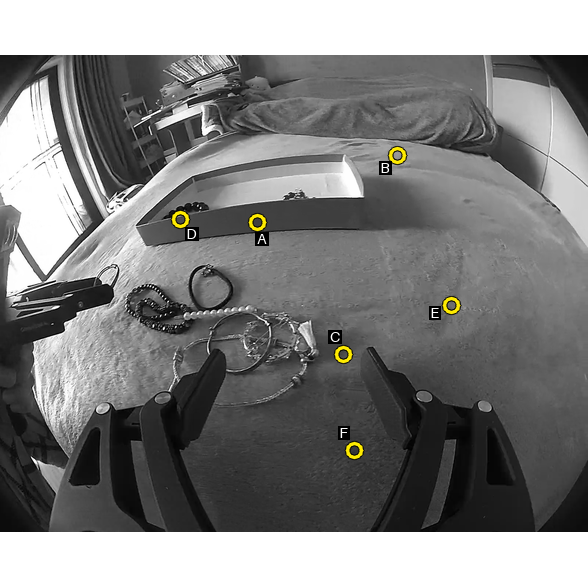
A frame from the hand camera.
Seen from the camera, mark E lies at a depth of 145 millimetres.
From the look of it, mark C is 134 millimetres from the camera.
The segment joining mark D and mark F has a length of 271 millimetres.
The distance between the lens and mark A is 231 millimetres.
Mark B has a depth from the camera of 458 millimetres.
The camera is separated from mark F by 93 millimetres.
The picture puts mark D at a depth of 231 millimetres.
